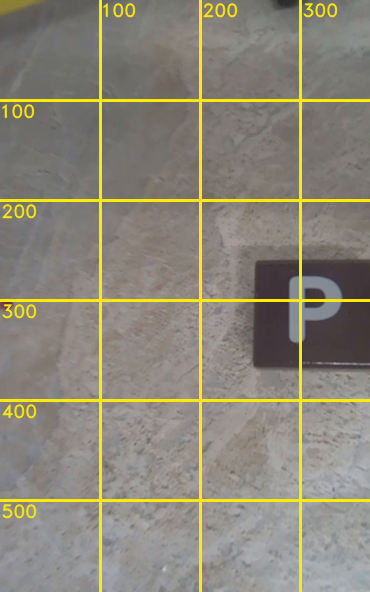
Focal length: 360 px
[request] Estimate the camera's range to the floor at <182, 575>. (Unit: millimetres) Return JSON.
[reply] {"estimate_mm": 102}
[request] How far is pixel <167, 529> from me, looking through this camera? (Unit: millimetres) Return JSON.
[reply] {"estimate_mm": 106}
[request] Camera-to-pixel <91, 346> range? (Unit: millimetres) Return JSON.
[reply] {"estimate_mm": 127}
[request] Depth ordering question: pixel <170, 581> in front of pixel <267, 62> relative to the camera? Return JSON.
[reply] {"estimate": true}
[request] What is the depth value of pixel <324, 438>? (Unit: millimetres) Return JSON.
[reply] {"estimate_mm": 101}
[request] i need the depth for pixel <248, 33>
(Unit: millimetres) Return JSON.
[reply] {"estimate_mm": 143}
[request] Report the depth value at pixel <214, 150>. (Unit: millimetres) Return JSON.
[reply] {"estimate_mm": 134}
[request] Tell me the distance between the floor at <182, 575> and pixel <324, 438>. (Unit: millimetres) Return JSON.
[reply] {"estimate_mm": 55}
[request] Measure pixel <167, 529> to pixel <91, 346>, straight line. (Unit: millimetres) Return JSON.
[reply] {"estimate_mm": 61}
